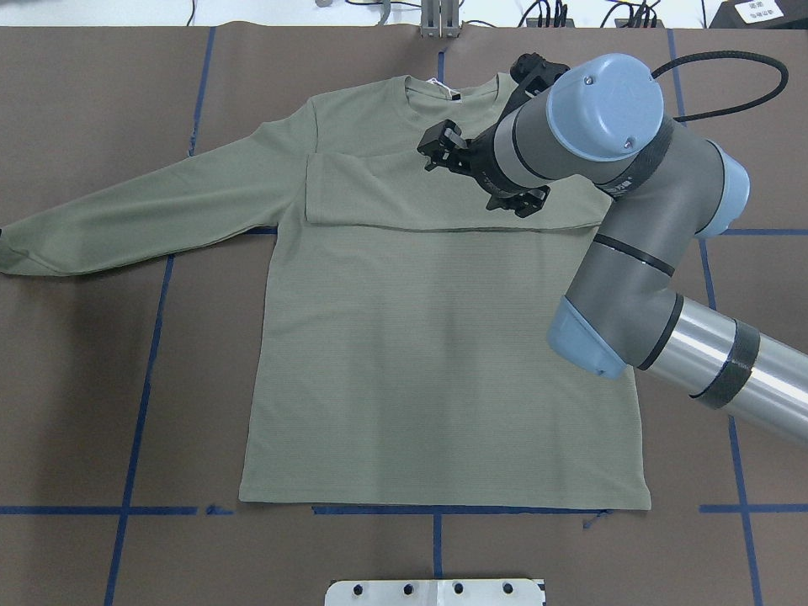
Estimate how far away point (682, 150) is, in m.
0.471
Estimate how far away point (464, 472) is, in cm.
77.0
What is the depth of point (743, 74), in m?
1.015
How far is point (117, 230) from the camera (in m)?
0.892
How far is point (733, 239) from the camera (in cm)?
89.8
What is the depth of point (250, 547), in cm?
73.7
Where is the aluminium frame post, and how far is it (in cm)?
(439, 18), 99.2 cm
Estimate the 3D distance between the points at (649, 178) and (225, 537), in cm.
65.2
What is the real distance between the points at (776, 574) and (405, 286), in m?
0.607
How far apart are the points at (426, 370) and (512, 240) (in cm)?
24.1
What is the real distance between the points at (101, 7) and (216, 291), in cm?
77.2
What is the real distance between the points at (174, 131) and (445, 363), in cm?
58.6
